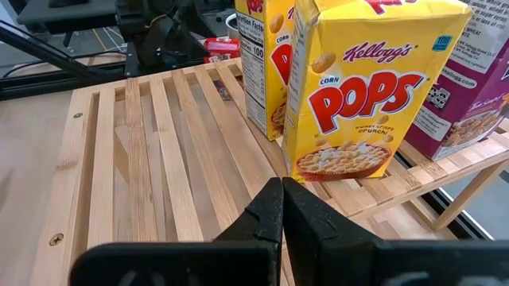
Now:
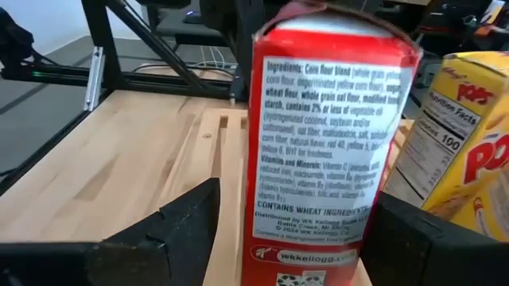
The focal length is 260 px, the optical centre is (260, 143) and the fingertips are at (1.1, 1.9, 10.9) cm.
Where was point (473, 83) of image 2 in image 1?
out of view
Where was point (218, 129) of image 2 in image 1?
[90, 106]
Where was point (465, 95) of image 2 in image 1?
[251, 8]
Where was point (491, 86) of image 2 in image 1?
out of view
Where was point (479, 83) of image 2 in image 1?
out of view
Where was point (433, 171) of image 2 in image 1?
[260, 81]
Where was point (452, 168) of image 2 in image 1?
[268, 74]
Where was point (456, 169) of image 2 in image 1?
[272, 74]
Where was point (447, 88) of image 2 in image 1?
[241, 6]
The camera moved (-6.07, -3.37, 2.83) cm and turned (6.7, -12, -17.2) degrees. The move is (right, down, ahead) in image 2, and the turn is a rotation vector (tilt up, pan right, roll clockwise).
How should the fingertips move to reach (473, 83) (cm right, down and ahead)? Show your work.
In image 1: out of view, so can't triangulate
Depth by eye ≈ 13.7 cm
Right of the camera ≈ 11.4 cm
Down from the camera ≈ -3.3 cm
Offset = (right, down, depth) − fingertips = (11.4, -3.3, 13.7) − (1.1, 1.9, 10.9) = (10.3, -5.2, 2.8) cm
Between the fingers? no
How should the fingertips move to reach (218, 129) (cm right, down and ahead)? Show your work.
In image 1: (90, 106)
Lens distortion: small
With the camera's turn undone = (90, 106) rotated by (-6.7, 12, 17.2) degrees = (172, 103)
Shift in x = 172 − 218 = -46 px
Pixels from centre = 172 − 260 = -88 px
Depth = (focal length × move right − pixels from centre × move ahead) / shift = (260 × (-6.07) − (-88) × 2.83) / (-46) = (-1578.2 − (-249.04)) / (-46) = -1329.16 / (-46) = 28.9 cm
Right of the camera = (x − centre x) × depth / focal length = (218 − 260) × 28.9 / 260 = -4.7 cm
Down from the camera = (y − centre y) × depth / focal length = (129 − 143) × 28.9 / 260 = -1.6 cm
Offset = (right, down, depth) − fingertips = (-4.7, -1.6, 28.9) − (1.1, 1.9, 10.9) = (-5.8, -3.5, 18.0) cm
Between the fingers? no
